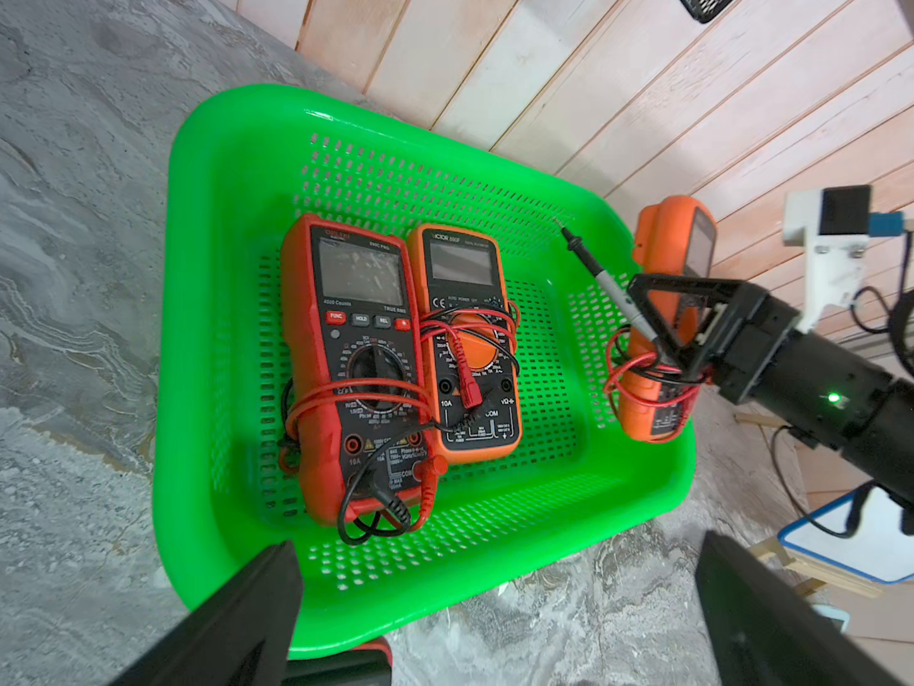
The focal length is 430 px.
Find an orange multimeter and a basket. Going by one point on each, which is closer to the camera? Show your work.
Orange multimeter: pixel (675, 228), depth: about 31.3 cm
Basket: pixel (279, 152), depth: about 25.5 cm
Compare the depths: 25.5 < 31.3
Closer to the camera: basket
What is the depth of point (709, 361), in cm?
26.6
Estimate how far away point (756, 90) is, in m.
0.400
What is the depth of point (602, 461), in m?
0.398
